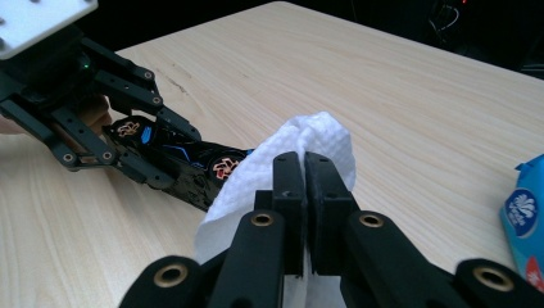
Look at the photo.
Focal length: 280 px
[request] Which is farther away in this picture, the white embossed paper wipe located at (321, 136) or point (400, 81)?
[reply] Point (400, 81)
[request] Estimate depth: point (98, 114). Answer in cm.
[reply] 23.2 cm
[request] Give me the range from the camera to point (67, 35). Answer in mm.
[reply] 173 mm
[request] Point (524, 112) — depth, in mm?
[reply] 296 mm
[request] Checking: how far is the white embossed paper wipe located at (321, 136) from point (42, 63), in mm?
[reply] 175 mm
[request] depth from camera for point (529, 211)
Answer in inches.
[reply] 6.9 in
